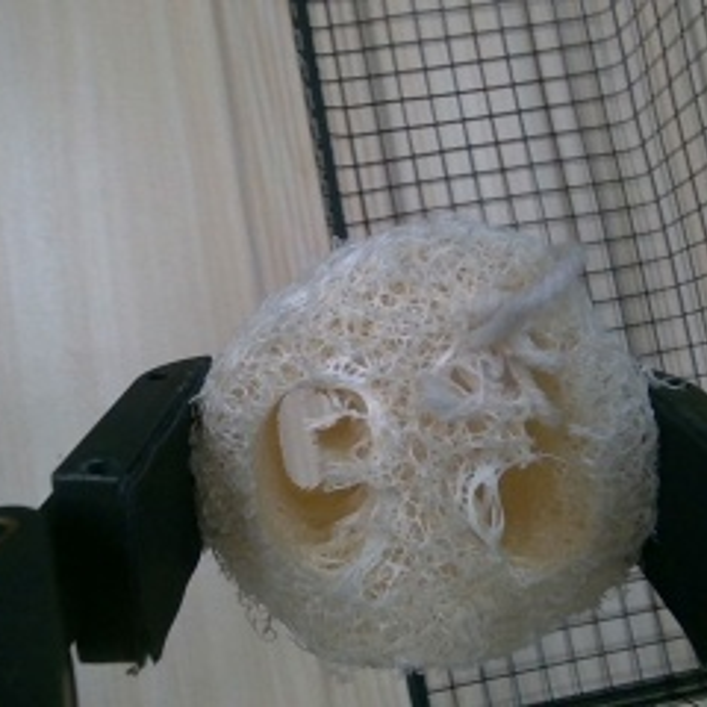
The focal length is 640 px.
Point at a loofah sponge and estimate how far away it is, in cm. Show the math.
Location: (425, 446)
Edge pixels: (218, 558), (623, 346)
Size in pixels = √((623 − 218)² + (558 − 346)²) = 457 px
Real size ≈ 5.6 cm
Depth = focal length × real size / size in pixels = 640 × 5.6 / 457 = 7.8 cm
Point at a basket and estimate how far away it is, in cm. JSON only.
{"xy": [564, 116], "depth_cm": 28.5}
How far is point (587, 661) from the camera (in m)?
0.261
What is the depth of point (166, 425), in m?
0.077
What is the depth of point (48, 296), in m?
0.265
